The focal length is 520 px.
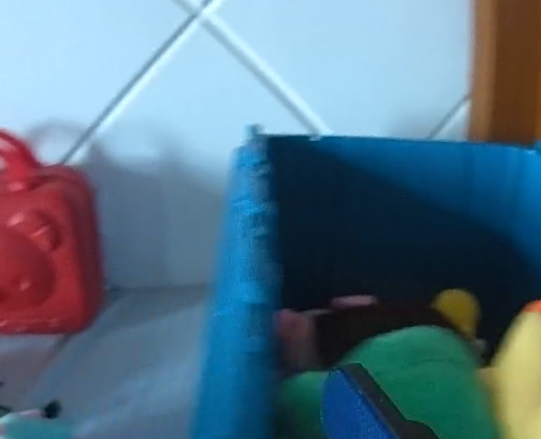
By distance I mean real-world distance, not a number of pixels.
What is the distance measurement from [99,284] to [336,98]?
44.7 centimetres

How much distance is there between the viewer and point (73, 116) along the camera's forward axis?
689mm

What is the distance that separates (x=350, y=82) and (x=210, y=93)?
220mm

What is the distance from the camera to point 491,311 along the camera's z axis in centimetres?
67.6

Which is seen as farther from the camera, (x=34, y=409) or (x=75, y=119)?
(x=75, y=119)

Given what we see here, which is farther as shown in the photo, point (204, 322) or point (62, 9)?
point (204, 322)

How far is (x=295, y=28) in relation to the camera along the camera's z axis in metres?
0.724

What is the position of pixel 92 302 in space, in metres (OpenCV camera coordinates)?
(-0.237, 0.114, 0.662)

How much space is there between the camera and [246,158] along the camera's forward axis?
515 millimetres

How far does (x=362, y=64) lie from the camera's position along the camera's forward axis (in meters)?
0.771

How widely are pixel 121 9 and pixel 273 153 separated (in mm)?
295

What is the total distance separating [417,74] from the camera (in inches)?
31.50

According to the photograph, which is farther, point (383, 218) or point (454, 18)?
point (454, 18)

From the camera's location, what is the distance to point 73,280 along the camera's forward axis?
0.625m

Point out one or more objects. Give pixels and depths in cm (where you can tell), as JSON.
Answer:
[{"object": "bin", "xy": [234, 356], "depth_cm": 23.7}, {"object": "dark green plush toy", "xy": [392, 390]}]

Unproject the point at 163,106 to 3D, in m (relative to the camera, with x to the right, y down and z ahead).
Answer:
(-0.151, -0.163, 0.718)

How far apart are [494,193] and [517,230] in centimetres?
6.0

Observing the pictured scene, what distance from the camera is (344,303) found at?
55.0 cm
